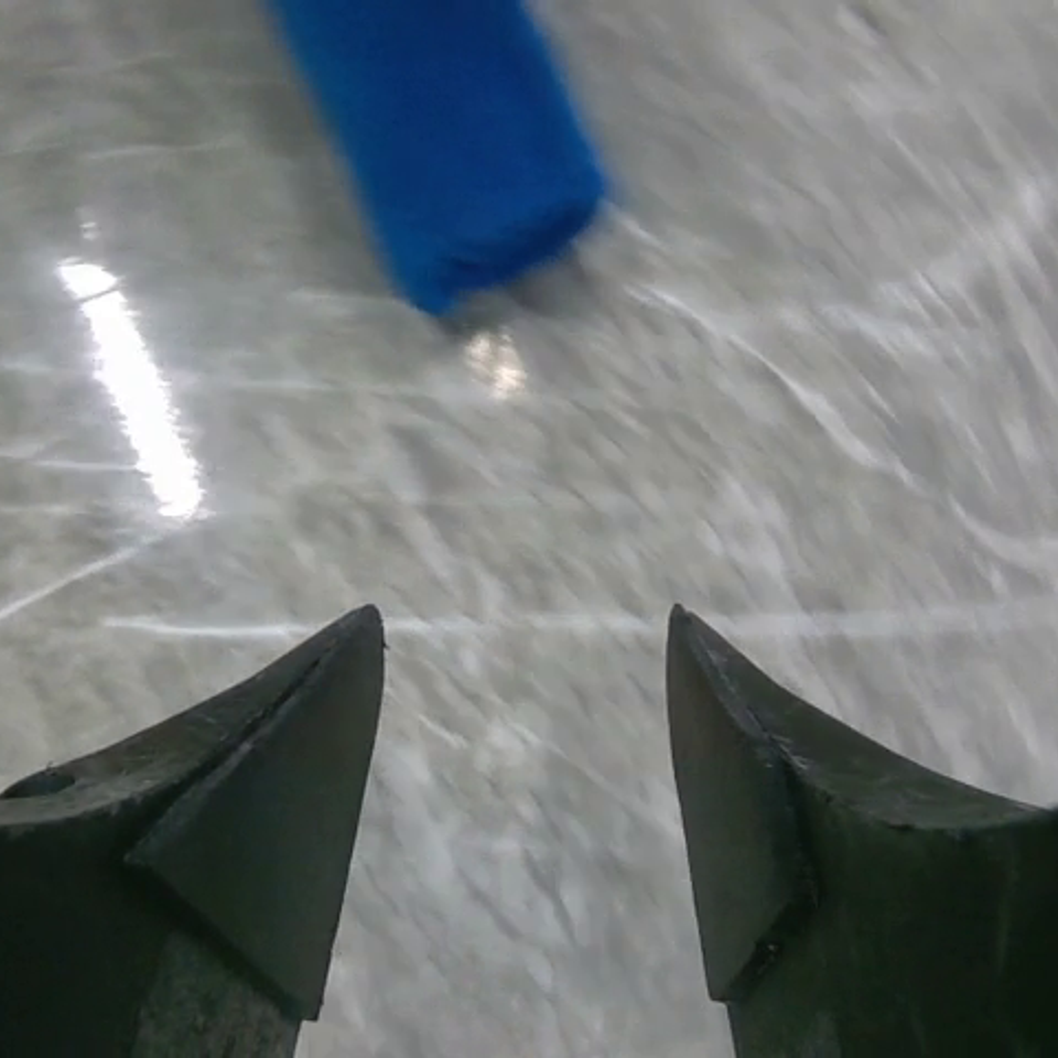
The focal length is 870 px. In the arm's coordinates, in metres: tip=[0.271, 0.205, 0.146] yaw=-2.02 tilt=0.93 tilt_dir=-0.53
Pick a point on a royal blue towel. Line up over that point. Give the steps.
Royal blue towel: pixel (448, 109)
Where the gripper would land: (499, 600)
Gap right in the image ≈ -0.015 m
Gap up in the image ≈ 0.130 m
Image right, in the arm's axes = (cos(yaw), sin(yaw)) = (cos(-2.02), sin(-2.02)) = (-0.434, -0.901)
Image up, in the arm's axes = (-sin(yaw), cos(yaw)) = (0.901, -0.434)
Move = gap right × image right + gap up × image up = -0.015 × (-0.434, -0.901) + 0.130 × (0.901, -0.434) = (0.124, -0.043) m
New position = tip + move = (0.271, 0.205) + (0.124, -0.043) = (0.395, 0.162) m
Distance to move = √(0.124² + (-0.043)²) = 0.131 m
Lined up before the move (within 0.02 m)? 0.131 ≥ 0.02, so no
